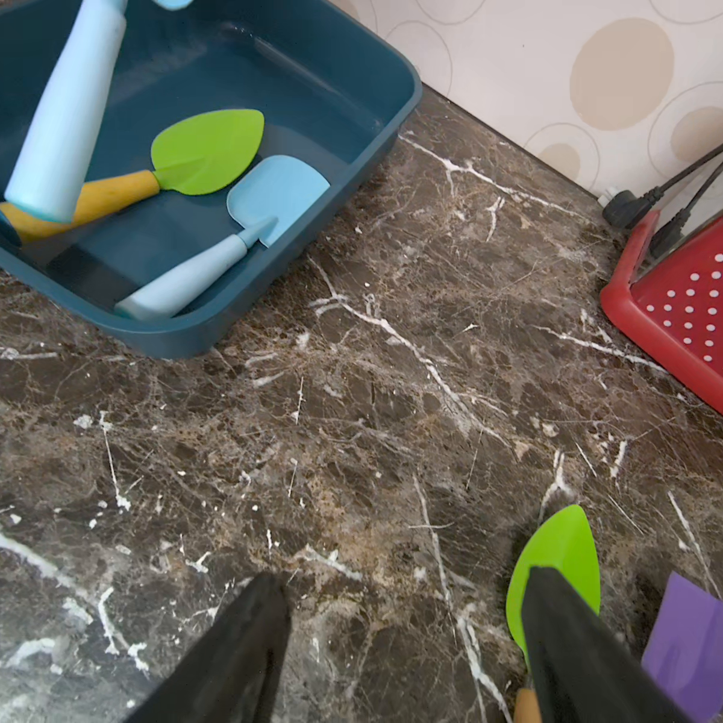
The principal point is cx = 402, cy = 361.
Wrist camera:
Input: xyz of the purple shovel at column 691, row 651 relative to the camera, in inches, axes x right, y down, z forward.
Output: 8.1, 7.8, 11.5
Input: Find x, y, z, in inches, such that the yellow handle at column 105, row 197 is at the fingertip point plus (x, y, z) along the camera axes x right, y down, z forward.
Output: -8.7, -6.3, 7.8
